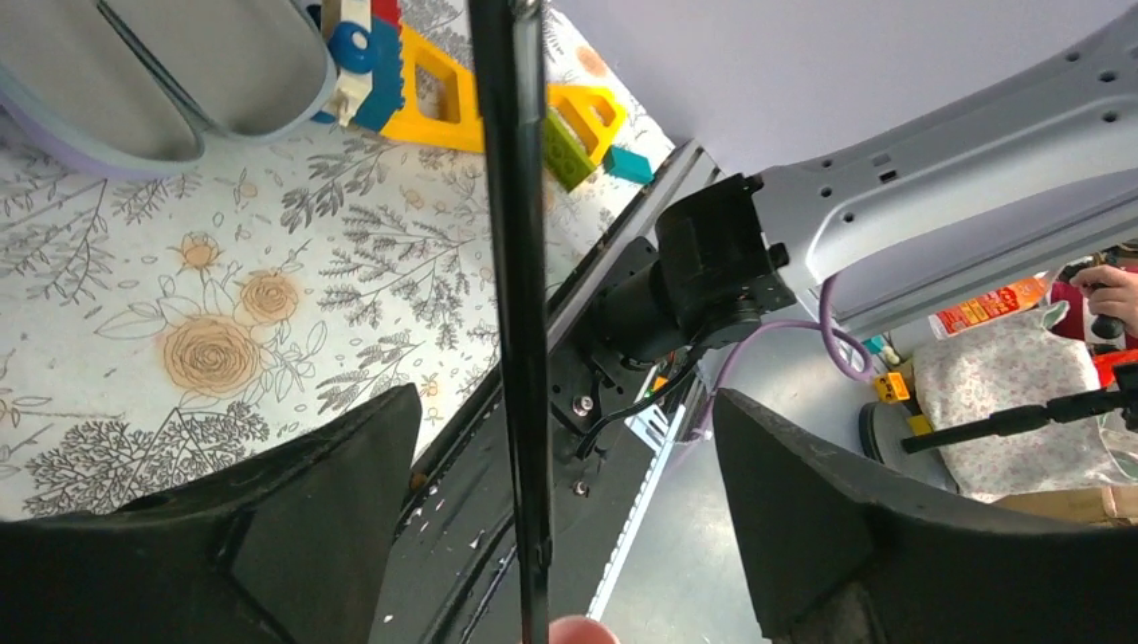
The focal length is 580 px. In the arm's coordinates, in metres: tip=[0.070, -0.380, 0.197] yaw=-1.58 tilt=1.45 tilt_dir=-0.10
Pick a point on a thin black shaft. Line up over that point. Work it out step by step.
Thin black shaft: at (517, 270)
Going straight down, the gripper lands at: (334, 525)
Offset right in the picture ≈ -0.049 m (as if seen from straight overhead; perspective puts the point's pixel right of the landing spot)
Offset up in the picture ≈ -0.015 m (as if seen from straight overhead; perspective puts the point's pixel above the landing spot)
Picture right, in the arm's axes = (cos(yaw), sin(yaw)) = (cos(-1.58), sin(-1.58)) = (-0.009, -1.000)
Picture up, in the arm's axes = (-sin(yaw), cos(yaw)) = (1.000, -0.009)
Move = offset right * picture right + offset up * picture up = -0.049 * (-0.009, -1.000) + (-0.015) * (1.000, -0.009) = (-0.015, 0.049) m
New position = tip + move = (0.070, -0.380) + (-0.015, 0.049) = (0.055, -0.331) m
Length of the move = sqrt((-0.015)^2 + 0.049^2) = 0.051 m
Lined up before the move (within 0.02 m)? 0.051 >= 0.02, so no
